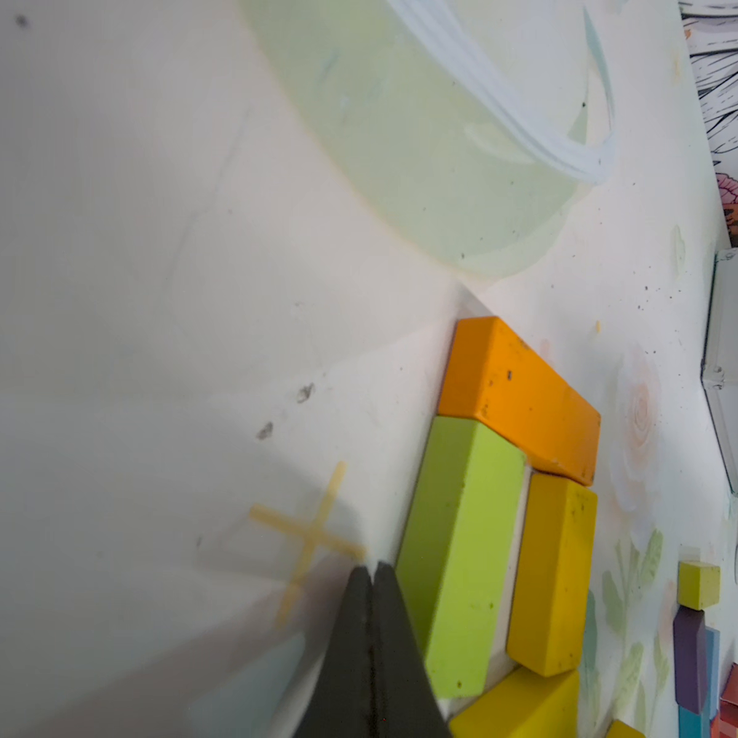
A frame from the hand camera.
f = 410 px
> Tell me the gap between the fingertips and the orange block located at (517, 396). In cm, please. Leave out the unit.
6.3
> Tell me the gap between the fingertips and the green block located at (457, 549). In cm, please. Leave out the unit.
2.2
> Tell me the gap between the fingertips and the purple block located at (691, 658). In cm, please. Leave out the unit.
34.2
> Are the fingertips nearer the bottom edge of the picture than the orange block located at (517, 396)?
yes
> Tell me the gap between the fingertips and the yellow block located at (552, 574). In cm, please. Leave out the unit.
7.7
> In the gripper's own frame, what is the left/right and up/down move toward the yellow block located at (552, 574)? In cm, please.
right by 6.0 and down by 3.7
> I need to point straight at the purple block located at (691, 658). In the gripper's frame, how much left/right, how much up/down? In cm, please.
right by 22.8 and down by 22.9
